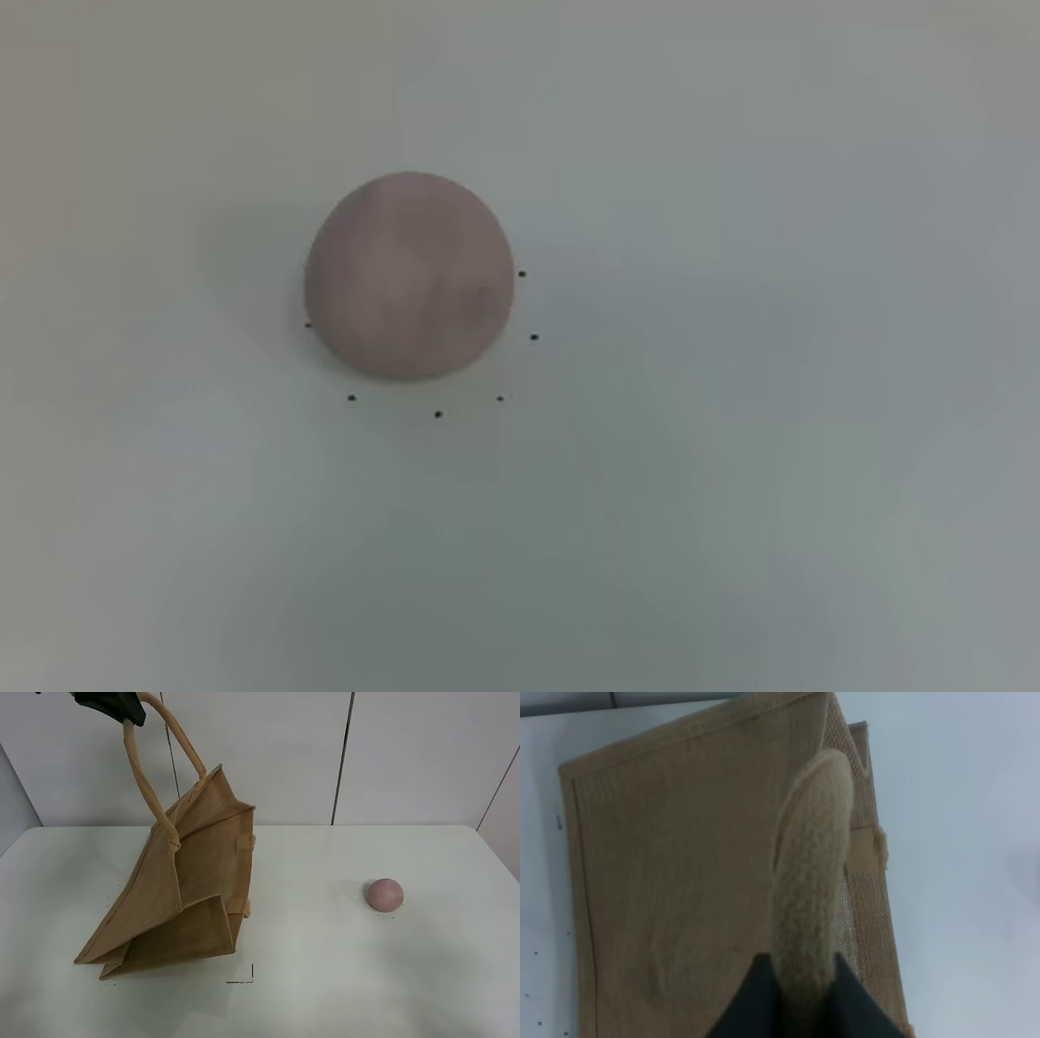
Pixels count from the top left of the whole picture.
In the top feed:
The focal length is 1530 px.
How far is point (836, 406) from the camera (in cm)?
49.4
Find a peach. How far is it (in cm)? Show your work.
Location: (407, 270)
Endpoints: (306, 276), (515, 276)
Apparent span = 515 − 306 = 209 px
Real span ≈ 6.5 cm
Distance from the camera = focal length × real span / apparent span = 1530 × 6.5 / 209 = 47.6 cm
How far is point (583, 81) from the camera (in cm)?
60.0
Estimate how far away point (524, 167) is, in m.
0.565
